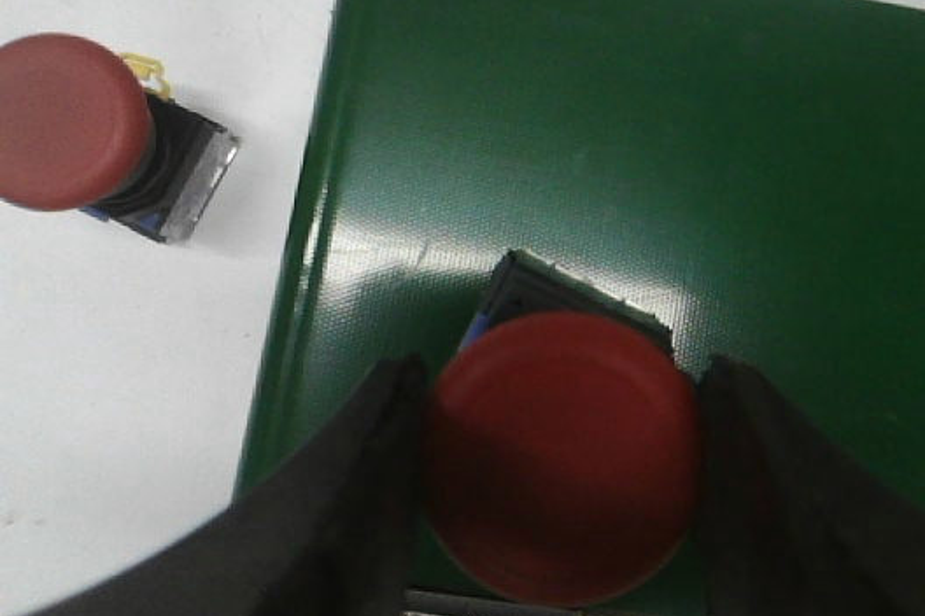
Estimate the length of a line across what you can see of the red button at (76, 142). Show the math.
Actual size ≈ 3.6 cm
Edges: (76, 37), (76, 205)
Apparent size = 205 - 37 = 168 px
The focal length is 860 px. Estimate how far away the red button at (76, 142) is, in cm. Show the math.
Depth = focal length × actual size / apparent size = 860 × 3.6 / 168 = 18.4 cm
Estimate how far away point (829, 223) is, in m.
0.20
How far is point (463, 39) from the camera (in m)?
0.20
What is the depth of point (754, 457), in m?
0.10
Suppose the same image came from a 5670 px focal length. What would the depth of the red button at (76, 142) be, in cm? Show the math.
Depth = focal length × actual size / apparent size = 5670 × 3.6 / 168 = 121.5 cm
